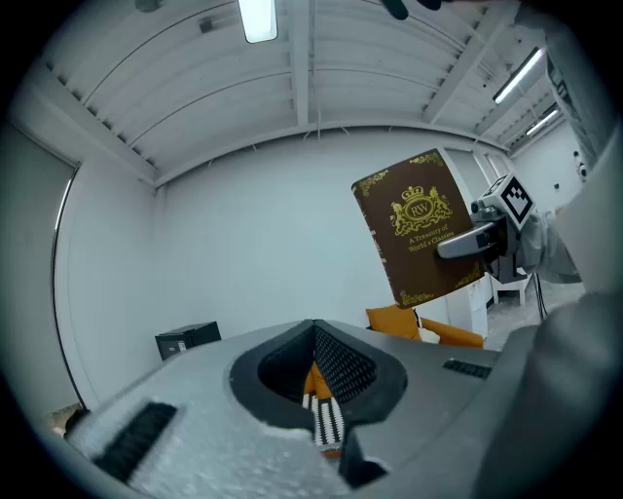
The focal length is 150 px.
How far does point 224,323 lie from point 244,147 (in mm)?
1801

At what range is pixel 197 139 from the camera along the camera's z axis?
108.2cm

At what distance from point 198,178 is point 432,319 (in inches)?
110.23

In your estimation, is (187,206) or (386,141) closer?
(187,206)

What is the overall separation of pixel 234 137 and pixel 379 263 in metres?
1.852

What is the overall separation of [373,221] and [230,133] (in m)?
1.787

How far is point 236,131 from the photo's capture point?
1.183 meters

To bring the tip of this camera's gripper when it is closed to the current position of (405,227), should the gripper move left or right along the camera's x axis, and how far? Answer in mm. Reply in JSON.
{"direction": "right", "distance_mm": 140}

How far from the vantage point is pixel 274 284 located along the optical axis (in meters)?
1.143

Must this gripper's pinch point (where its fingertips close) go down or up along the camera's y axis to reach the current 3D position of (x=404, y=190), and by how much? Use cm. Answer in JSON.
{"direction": "up", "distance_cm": 14.5}

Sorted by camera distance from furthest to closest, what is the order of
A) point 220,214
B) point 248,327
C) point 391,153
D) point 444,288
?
1. point 391,153
2. point 220,214
3. point 248,327
4. point 444,288

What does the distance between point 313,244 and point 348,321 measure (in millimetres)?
688

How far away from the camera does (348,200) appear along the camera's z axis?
50.12 inches

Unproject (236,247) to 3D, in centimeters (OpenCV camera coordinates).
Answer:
(-65.4, -1.7, 118.9)

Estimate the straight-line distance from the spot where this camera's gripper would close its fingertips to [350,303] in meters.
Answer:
1.117

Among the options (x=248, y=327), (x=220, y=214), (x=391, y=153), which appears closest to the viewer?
(x=248, y=327)

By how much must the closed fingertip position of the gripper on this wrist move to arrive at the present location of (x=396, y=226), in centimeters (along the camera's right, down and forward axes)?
(12.7, -8.9, 10.3)

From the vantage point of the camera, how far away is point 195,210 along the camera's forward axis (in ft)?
4.083

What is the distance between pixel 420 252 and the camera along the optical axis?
202 mm

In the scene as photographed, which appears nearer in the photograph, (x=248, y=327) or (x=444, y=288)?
(x=444, y=288)

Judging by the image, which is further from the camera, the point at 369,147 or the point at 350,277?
the point at 369,147

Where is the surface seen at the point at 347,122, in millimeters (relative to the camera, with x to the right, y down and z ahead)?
(380, -1362, 1264)

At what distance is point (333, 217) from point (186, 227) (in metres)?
1.453

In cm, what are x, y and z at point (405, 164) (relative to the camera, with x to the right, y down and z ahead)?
(15.1, -13.7, 19.3)

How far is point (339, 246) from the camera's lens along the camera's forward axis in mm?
1198

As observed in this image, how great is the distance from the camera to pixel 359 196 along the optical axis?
232 mm

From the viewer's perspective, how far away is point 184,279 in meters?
1.118
